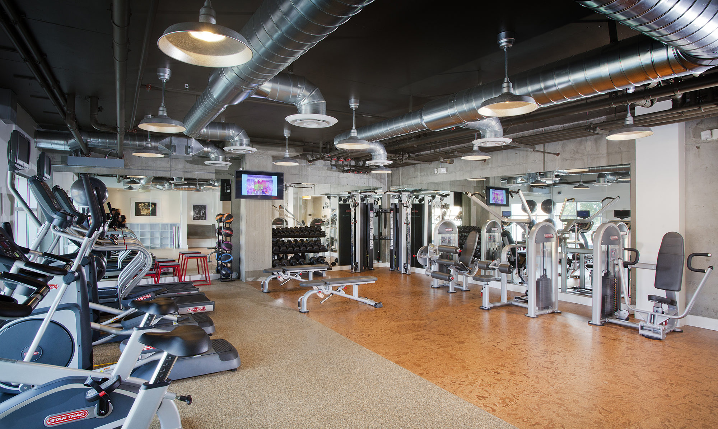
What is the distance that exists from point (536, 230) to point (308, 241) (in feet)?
19.5

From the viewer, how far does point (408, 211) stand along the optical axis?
11.1 m

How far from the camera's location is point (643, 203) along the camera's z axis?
620 cm

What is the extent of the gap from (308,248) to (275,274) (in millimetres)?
1734

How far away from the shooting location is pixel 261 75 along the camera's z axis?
12.3 feet

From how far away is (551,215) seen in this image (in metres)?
9.04

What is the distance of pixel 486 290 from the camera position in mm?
6727

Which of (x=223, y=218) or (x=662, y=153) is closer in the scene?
(x=662, y=153)

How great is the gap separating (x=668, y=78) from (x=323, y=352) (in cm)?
454

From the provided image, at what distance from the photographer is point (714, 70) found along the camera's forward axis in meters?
4.07

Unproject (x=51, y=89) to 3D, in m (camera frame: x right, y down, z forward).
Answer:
(-4.37, -1.78, 5.54)

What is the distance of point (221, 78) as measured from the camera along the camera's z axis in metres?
4.21

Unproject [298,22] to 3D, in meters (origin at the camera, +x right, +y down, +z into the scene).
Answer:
(-0.42, -1.34, 2.71)

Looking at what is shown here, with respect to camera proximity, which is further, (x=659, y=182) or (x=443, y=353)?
(x=659, y=182)

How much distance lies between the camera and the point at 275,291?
331 inches

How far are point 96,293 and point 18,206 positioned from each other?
401cm

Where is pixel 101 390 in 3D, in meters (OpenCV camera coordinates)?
(-1.60, 1.09, 2.40)

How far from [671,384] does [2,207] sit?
833 centimetres

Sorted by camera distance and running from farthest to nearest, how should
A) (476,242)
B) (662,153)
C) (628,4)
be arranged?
1. (476,242)
2. (662,153)
3. (628,4)

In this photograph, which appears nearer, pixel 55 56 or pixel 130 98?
pixel 55 56

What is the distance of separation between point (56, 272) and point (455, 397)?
3.16m

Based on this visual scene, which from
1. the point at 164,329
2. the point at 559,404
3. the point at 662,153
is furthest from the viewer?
the point at 662,153

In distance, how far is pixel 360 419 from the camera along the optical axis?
299cm
